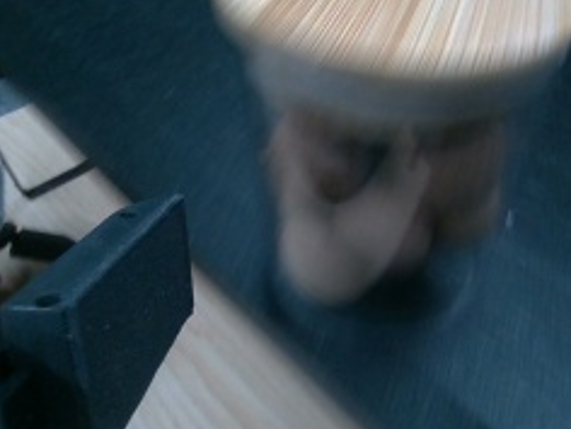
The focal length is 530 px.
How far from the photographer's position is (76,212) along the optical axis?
0.467 m

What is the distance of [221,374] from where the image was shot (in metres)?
0.359

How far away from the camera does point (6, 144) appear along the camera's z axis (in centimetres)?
52.4

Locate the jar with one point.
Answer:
(388,209)

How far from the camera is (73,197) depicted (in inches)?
18.80

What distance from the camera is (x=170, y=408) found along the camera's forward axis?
1.135 ft
